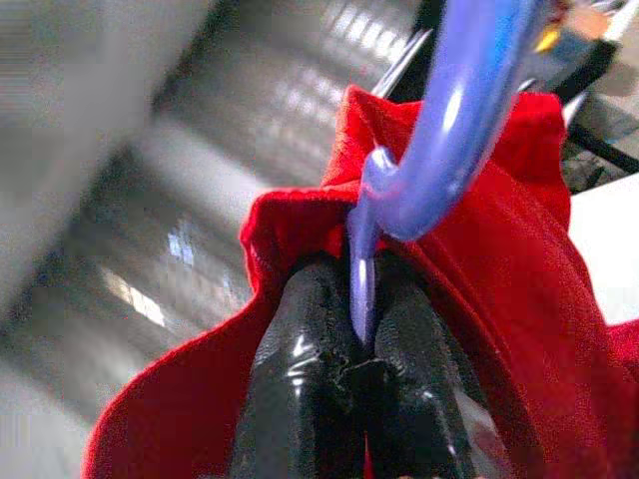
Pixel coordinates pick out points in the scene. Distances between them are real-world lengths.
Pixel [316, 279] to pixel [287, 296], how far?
0.2 inches.
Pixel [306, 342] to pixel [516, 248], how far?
3.0 inches.
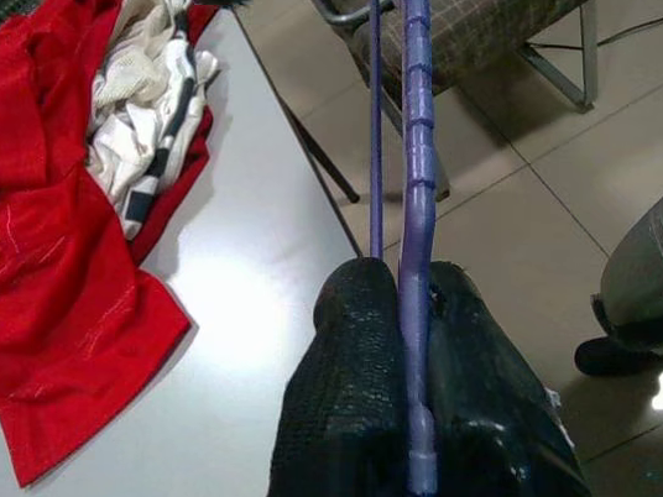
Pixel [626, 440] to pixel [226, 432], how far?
30.8 inches.
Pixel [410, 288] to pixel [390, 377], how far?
0.6 inches.
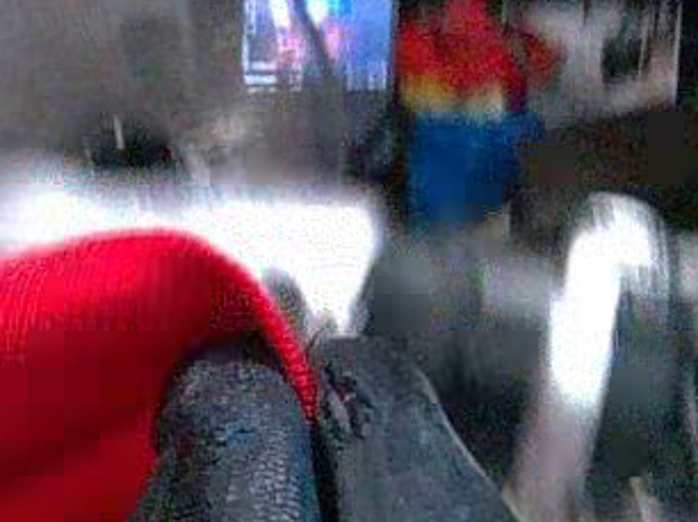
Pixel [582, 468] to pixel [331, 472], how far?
5.7 inches.
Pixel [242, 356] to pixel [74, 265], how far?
0.7 inches.
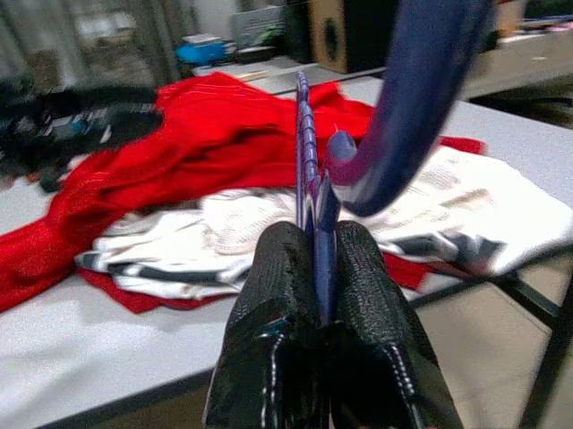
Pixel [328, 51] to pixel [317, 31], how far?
3.5 inches.
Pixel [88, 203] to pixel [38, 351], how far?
4.9 inches.
